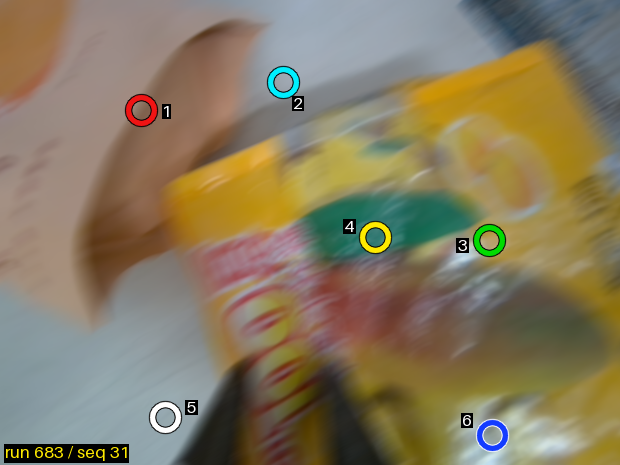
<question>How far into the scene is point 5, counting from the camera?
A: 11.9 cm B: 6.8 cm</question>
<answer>A</answer>
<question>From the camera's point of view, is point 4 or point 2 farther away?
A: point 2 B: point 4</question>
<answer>A</answer>
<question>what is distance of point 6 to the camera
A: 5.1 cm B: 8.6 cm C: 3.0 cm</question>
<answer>B</answer>
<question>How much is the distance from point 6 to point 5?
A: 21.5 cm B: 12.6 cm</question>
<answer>B</answer>
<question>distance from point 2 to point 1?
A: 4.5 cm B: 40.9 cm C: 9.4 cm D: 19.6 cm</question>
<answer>C</answer>
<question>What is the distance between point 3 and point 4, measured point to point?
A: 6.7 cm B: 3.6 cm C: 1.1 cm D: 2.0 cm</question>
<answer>B</answer>
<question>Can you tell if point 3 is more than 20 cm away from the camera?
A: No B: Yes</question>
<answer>A</answer>
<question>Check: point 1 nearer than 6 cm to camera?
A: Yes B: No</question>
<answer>B</answer>
